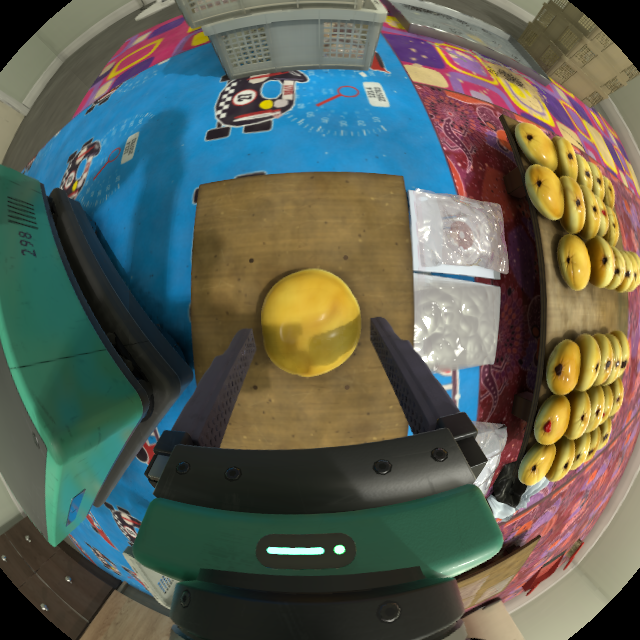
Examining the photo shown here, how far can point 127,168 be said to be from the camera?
28.9cm

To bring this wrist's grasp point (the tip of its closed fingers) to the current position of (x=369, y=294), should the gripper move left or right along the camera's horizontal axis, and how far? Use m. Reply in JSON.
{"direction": "right", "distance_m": 0.047}

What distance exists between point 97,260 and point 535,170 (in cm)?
58.8

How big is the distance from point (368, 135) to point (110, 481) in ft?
2.125

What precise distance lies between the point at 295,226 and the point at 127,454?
1.085 feet

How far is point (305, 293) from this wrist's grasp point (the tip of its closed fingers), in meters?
0.028

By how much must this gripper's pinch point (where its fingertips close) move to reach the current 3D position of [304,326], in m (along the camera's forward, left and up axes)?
(-0.003, 0.005, 0.005)

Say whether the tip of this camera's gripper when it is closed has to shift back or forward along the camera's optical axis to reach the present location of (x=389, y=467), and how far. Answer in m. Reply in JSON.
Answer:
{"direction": "back", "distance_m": 0.119}

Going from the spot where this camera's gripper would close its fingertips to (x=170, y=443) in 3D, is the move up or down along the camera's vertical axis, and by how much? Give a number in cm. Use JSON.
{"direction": "down", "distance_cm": 3.3}

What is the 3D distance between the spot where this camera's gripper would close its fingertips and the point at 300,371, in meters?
0.029

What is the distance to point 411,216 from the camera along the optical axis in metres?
0.290

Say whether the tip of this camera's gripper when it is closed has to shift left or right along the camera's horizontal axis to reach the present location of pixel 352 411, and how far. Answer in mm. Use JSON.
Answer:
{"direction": "right", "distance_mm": 34}

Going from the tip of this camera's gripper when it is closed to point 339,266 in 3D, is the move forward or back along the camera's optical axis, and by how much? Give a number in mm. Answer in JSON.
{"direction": "forward", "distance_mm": 31}

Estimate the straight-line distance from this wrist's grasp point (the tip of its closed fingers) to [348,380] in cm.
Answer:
6.2

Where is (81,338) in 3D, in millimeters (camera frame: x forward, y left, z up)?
(135, 201, -16)

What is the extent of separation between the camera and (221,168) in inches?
11.48

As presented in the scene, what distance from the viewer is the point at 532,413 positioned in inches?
8.72

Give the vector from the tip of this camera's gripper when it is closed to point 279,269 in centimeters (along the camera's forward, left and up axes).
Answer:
(3.1, 2.8, 5.2)

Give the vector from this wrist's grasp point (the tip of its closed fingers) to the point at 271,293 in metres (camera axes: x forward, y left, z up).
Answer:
(0.005, 0.029, 0.029)

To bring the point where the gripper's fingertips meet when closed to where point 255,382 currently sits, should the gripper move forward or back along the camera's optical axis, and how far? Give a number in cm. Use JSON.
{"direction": "forward", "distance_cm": 3.5}
